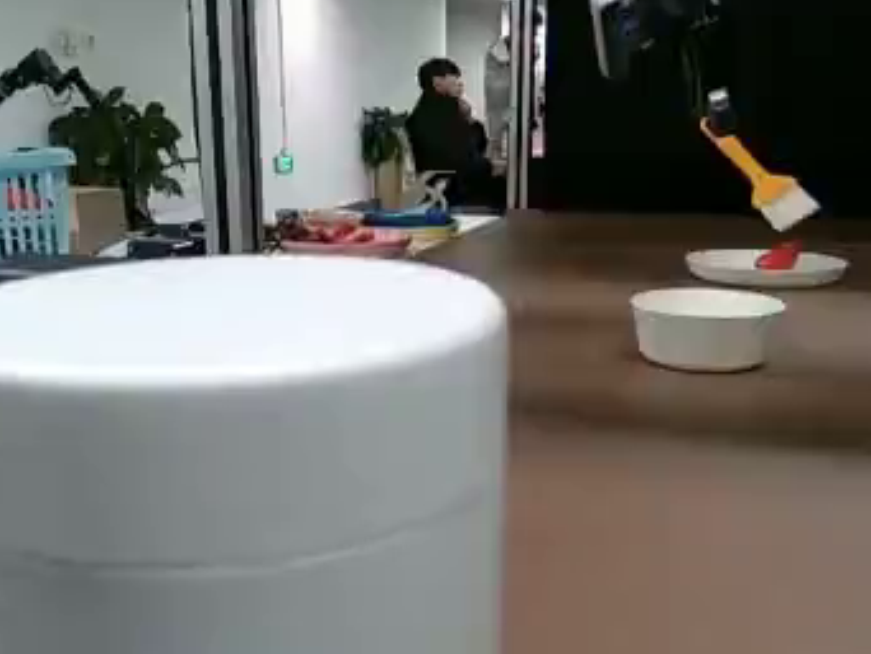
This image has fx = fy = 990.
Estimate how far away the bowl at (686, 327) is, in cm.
73.1
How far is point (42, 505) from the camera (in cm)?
7.9
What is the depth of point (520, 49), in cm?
183.5
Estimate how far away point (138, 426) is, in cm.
7.6
